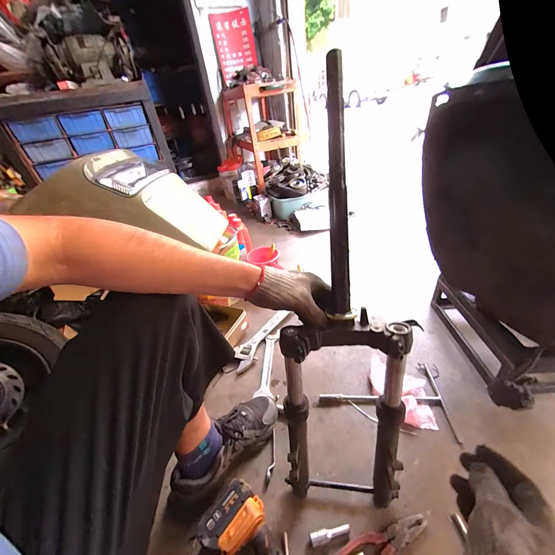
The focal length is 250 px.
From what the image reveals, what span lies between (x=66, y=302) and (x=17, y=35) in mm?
1663

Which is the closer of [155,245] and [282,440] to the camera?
[155,245]

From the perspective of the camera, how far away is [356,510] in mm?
506

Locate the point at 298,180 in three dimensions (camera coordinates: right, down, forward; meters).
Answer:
(0.140, -0.640, 1.675)

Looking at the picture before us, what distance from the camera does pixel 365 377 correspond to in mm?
731

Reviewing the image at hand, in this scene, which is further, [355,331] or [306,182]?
[306,182]

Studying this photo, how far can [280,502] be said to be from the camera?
1.729 ft

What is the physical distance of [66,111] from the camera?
134.3 cm

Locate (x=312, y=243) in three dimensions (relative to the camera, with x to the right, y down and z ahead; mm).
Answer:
(210, -203, 1525)

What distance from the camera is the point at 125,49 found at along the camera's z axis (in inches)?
48.86

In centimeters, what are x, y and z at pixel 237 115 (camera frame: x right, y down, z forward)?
(-33.5, -134.6, 211.7)

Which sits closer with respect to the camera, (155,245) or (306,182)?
(155,245)

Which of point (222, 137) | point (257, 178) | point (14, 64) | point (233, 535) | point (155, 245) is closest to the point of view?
point (155, 245)

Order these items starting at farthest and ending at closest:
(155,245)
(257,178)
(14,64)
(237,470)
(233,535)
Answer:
(257,178) → (14,64) → (237,470) → (233,535) → (155,245)

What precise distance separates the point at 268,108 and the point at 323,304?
94.29 inches

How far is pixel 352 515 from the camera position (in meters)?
0.501

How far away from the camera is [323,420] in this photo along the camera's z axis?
65.5cm

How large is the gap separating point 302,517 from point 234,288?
0.495m

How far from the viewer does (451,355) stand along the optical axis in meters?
0.788

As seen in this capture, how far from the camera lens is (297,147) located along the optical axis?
221.3 centimetres

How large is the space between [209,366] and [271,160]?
2269mm

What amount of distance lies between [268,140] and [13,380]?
184.0 centimetres

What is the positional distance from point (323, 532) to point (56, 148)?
2.006 meters
